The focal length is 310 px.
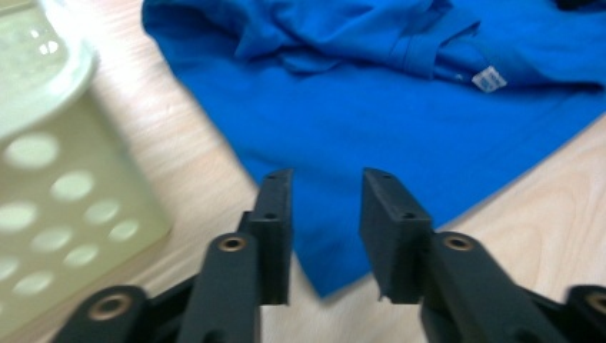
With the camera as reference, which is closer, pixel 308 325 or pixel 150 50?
pixel 308 325

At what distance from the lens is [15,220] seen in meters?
0.082

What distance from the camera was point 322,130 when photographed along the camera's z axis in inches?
6.54

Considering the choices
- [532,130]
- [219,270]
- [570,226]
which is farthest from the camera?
[532,130]

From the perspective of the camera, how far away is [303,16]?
0.630ft

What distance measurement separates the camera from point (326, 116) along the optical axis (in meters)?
0.172

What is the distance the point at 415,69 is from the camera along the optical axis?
188 mm

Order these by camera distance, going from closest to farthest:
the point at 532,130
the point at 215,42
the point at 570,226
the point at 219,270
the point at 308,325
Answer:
the point at 219,270 → the point at 308,325 → the point at 570,226 → the point at 532,130 → the point at 215,42

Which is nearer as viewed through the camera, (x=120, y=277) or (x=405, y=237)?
(x=405, y=237)

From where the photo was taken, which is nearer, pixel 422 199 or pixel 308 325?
pixel 308 325

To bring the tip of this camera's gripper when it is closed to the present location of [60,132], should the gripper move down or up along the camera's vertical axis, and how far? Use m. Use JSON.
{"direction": "up", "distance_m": 0.017}

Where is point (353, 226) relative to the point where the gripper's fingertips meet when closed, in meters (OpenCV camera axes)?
(0.010, 0.014, 0.008)

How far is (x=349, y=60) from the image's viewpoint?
198mm

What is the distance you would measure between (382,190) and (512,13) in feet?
0.770

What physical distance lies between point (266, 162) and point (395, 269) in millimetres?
94

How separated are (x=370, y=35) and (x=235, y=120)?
96 mm

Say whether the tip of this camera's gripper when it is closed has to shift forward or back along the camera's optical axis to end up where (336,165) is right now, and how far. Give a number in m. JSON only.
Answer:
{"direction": "forward", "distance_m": 0.039}

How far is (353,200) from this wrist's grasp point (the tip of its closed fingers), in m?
0.025

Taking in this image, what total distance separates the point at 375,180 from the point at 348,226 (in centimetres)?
3.5

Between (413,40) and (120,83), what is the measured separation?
0.605 ft

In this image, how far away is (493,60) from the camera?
0.565 feet

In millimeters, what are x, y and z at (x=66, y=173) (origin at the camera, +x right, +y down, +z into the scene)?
(-63, 1, 82)

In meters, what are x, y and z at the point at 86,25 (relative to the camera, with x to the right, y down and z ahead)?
(-0.167, -0.114, 0.238)

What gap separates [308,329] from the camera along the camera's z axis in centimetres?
11.3

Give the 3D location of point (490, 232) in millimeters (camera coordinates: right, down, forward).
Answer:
(81, 26, 133)

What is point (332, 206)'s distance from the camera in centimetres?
13.0

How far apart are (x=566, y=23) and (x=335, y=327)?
26.3cm
